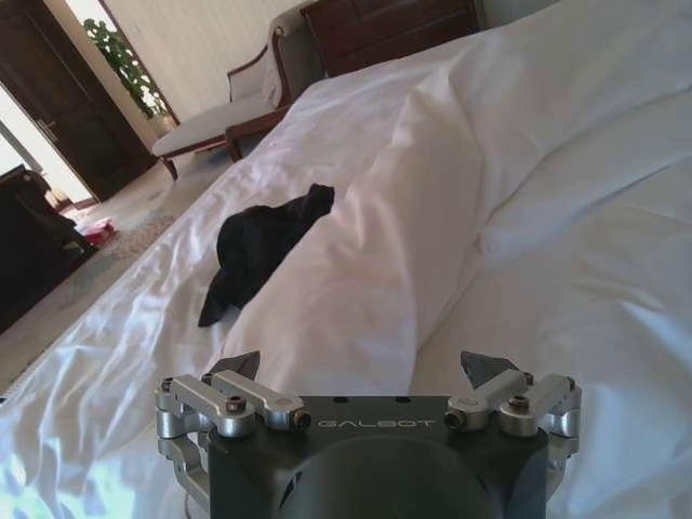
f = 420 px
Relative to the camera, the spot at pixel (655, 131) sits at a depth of 0.42 m.
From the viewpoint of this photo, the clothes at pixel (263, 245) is 0.72 m away.
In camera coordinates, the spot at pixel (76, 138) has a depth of 4.46 m.
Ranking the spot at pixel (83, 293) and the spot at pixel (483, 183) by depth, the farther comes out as the spot at pixel (83, 293).
